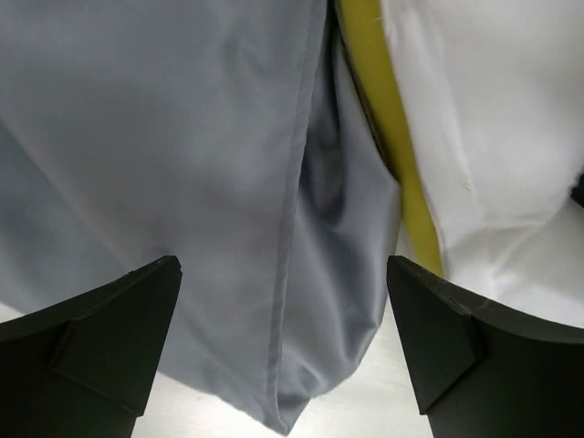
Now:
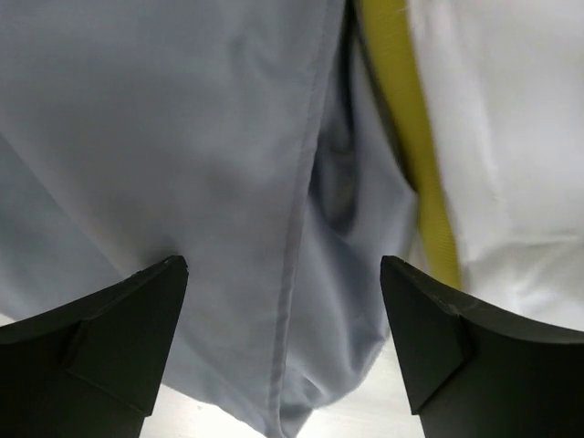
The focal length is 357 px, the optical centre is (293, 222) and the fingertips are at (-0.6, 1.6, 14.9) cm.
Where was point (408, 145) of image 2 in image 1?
[389, 140]
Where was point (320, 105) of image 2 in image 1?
[308, 103]
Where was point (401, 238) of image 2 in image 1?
[387, 226]
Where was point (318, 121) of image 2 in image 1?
[307, 118]
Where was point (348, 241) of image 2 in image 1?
[337, 230]
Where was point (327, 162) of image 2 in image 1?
[315, 156]
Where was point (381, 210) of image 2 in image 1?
[368, 200]
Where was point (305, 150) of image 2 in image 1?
[294, 145]
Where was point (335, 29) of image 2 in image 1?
[319, 32]
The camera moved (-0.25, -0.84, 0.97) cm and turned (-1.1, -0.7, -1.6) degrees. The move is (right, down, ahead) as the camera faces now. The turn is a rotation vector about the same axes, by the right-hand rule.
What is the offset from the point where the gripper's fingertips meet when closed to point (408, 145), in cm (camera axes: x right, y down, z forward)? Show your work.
Match in image 1: (389, 140)
Lens distortion: small
Without the rotation = (389, 140) rotated by (1.1, 0.7, 1.6) degrees = (397, 135)
Parallax in x = 397 − 408 = -11 px
Pixels from centre = 397 − 293 = 104 px
Depth = (focal length × move right − pixels from centre × move ahead) / parallax = (357 × (-0.25) − 104 × 0.97) / (-11) = (-89.25 − 100.88) / (-11) = -190.13 / (-11) = 17.3 cm
Right of the camera = (x − centre x) × depth / focal length = (408 − 293) × 17.3 / 357 = 5.6 cm
Down from the camera = (y − centre y) × depth / focal length = (145 − 222) × 17.3 / 357 = -3.7 cm
Offset = (right, down, depth) − fingertips = (5.6, -3.7, 17.3) − (-0.6, 1.6, 14.9) = (6.2, -5.3, 2.4) cm
Between the fingers? no
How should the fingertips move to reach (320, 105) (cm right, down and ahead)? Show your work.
Match in image 1: (308, 103)
Lens distortion: small
Without the rotation = (308, 103) rotated by (1.1, 0.7, 1.6) degrees = (316, 96)
Parallax in y = 96 − 105 = -9 px, too small to triangulate
Estimated depth ≈ 14.8 cm
Right of the camera = (x − centre x) × depth / focal length = (320 − 293) × 14.8 / 357 = 1.1 cm
Down from the camera = (y − centre y) × depth / focal length = (105 − 222) × 14.8 / 357 = -4.9 cm
Offset = (right, down, depth) − fingertips = (1.1, -4.9, 14.8) − (-0.6, 1.6, 14.9) = (1.7, -6.5, -0.1) cm
Between the fingers? no
